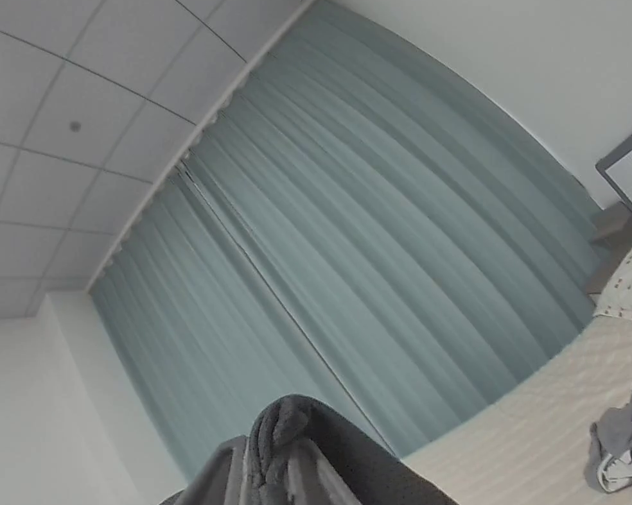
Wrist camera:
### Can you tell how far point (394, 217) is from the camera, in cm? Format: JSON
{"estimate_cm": 188}

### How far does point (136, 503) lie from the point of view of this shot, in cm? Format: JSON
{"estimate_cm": 185}

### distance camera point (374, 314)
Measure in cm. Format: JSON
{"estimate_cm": 187}

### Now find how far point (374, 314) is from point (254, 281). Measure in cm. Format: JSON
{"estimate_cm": 81}

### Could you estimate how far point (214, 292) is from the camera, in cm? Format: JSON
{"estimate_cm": 227}

